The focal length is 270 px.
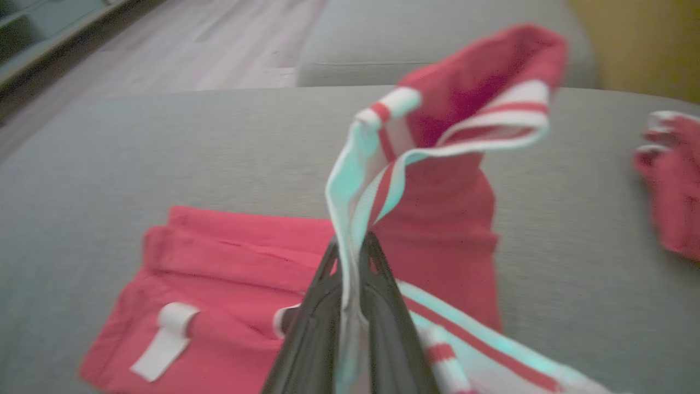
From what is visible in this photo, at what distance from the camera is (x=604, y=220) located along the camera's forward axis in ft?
0.696

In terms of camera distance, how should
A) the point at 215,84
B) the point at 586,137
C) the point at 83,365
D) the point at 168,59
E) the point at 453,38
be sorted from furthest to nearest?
the point at 168,59
the point at 215,84
the point at 453,38
the point at 586,137
the point at 83,365

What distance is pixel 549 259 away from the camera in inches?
7.86

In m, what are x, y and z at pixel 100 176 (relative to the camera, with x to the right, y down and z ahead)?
(-0.304, -0.052, 0.317)

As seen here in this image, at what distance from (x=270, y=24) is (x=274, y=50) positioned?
334 millimetres

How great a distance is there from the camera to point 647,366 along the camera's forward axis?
0.159 metres

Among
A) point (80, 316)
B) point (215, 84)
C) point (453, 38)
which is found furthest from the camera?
point (215, 84)

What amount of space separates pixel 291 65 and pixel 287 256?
121.0cm

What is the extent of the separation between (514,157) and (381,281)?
0.247 m

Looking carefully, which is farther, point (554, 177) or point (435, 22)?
point (435, 22)

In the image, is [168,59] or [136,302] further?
[168,59]

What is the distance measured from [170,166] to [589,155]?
440 mm

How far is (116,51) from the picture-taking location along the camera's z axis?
157.4 centimetres

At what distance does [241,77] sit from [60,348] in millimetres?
1235

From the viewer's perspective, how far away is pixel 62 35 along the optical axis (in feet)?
4.681

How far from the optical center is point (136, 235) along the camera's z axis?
0.257 meters

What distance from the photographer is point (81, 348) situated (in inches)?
8.30

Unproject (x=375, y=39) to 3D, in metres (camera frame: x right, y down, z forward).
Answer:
(0.047, -0.330, 0.489)

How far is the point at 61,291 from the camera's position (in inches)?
9.40

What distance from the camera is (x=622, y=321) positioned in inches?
6.83

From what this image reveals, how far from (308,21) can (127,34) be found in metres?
1.318

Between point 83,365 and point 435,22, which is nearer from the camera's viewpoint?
point 83,365

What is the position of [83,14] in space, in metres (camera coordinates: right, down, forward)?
(-1.609, -1.233, 1.502)
